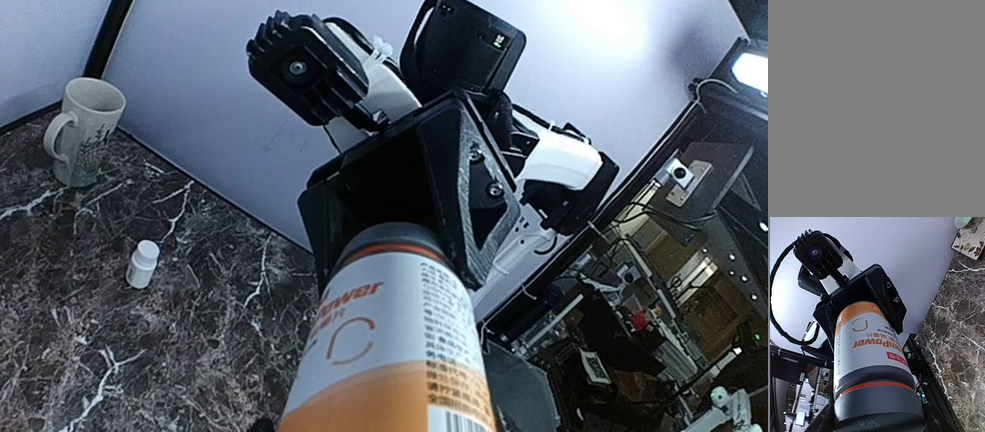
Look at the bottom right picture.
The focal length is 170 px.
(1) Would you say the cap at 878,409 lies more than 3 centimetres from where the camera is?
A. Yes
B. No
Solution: A. Yes
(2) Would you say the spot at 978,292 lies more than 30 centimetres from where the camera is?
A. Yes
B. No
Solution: A. Yes
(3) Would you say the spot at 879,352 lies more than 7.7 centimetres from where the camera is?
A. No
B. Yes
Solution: B. Yes
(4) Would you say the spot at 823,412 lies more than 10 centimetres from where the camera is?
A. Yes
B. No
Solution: B. No
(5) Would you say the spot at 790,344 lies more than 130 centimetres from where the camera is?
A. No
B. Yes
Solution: A. No
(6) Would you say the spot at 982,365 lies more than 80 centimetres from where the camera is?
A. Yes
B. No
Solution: B. No
